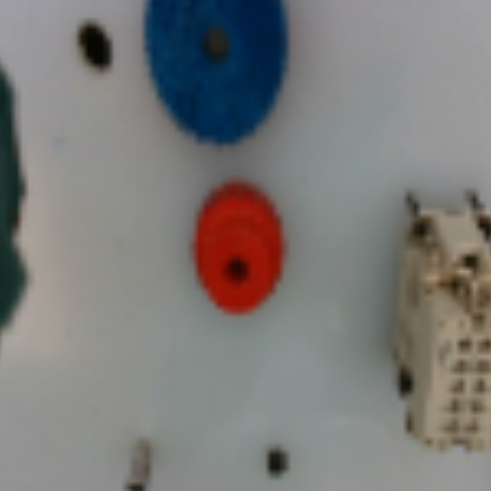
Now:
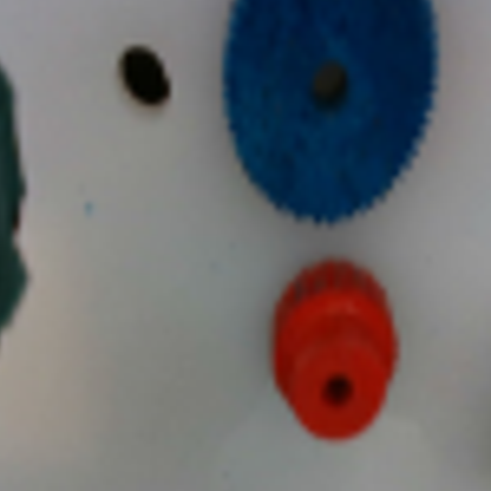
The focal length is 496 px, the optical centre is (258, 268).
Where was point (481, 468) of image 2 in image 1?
out of view
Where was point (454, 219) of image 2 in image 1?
out of view
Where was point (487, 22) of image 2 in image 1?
out of view
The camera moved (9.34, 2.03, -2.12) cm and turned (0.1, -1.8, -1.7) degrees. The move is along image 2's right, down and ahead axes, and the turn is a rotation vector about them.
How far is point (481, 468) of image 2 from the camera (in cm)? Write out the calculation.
Same point in image 1: out of view, so can't triangulate
Estimated depth ≈ 38.5 cm
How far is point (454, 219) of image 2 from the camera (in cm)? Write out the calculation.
Same point in image 1: out of view, so can't triangulate
Estimated depth ≈ 31.8 cm
